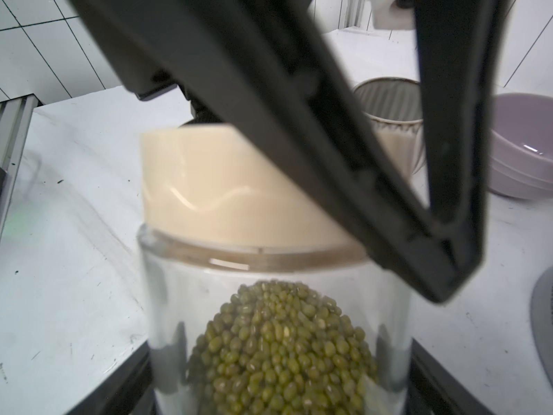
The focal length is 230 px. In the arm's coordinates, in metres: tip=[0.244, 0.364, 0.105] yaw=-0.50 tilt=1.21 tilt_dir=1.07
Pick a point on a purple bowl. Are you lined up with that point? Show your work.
Purple bowl: at (540, 157)
Going straight down, the gripper lands at: (279, 378)
Error right in the picture ≈ 0.214 m
Error up in the picture ≈ 0.132 m
Picture right, in the arm's axes = (cos(yaw), sin(yaw)) = (cos(-0.50), sin(-0.50)) = (0.878, -0.479)
Picture up, in the arm's axes = (-sin(yaw), cos(yaw)) = (0.479, 0.878)
Move = error right · picture right + error up · picture up = 0.214 · (0.878, -0.479) + 0.132 · (0.479, 0.878) = (0.251, 0.013) m
Target = tip + move = (0.244, 0.364) + (0.251, 0.013) = (0.495, 0.377) m
Distance to move = √(0.251² + 0.013²) = 0.251 m
Lined up (within 0.02 m)? 0.251 ≥ 0.02, so no
